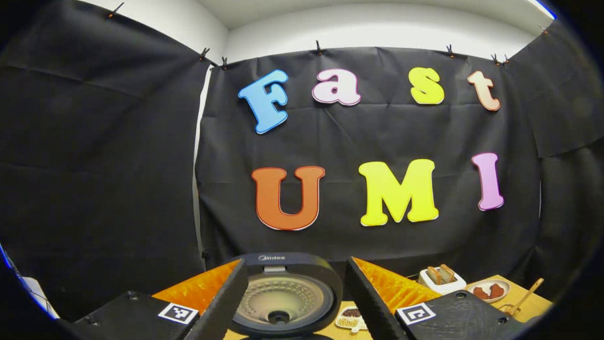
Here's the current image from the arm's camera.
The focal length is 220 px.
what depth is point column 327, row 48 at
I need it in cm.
~91.0 centimeters.
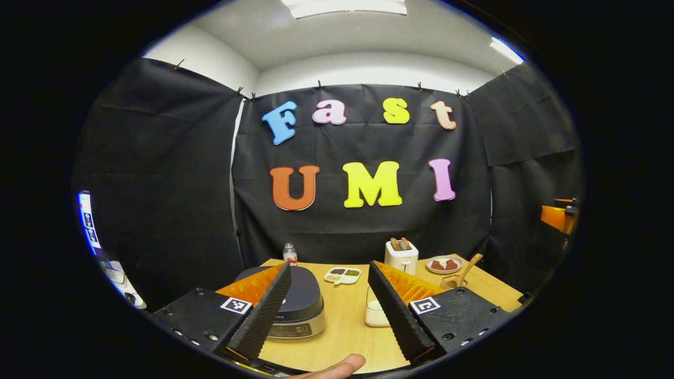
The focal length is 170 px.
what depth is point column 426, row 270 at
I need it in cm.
~62.0 centimeters.
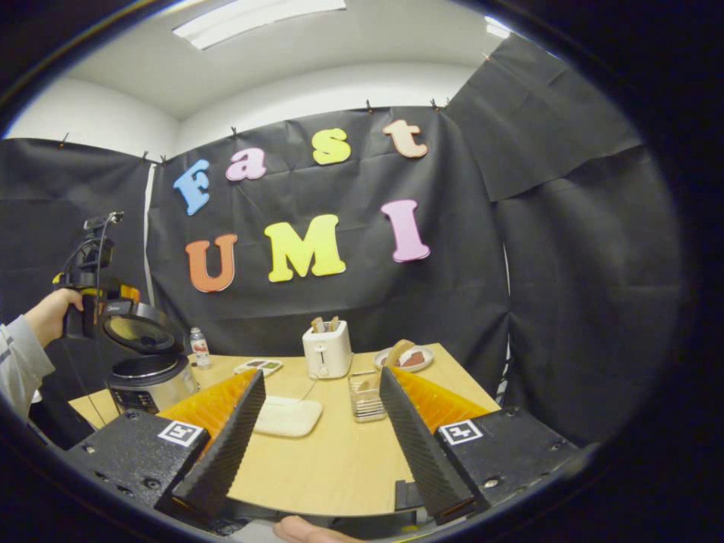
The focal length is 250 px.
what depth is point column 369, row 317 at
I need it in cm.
~104.8 centimeters.
